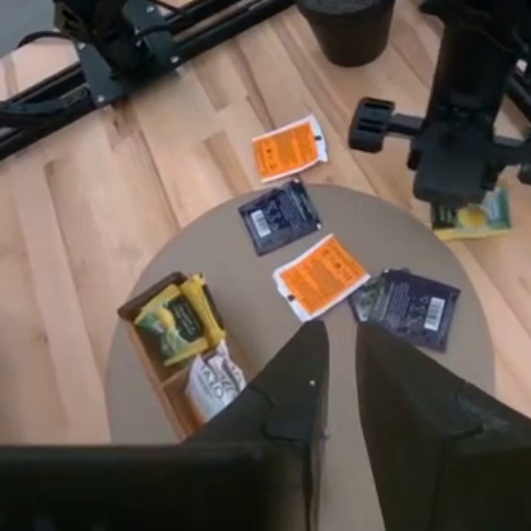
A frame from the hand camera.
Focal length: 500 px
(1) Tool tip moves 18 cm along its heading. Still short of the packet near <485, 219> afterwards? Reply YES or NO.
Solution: YES
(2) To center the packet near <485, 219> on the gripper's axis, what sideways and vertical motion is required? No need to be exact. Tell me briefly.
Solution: You'd move 18 cm to the right and 8 cm down.
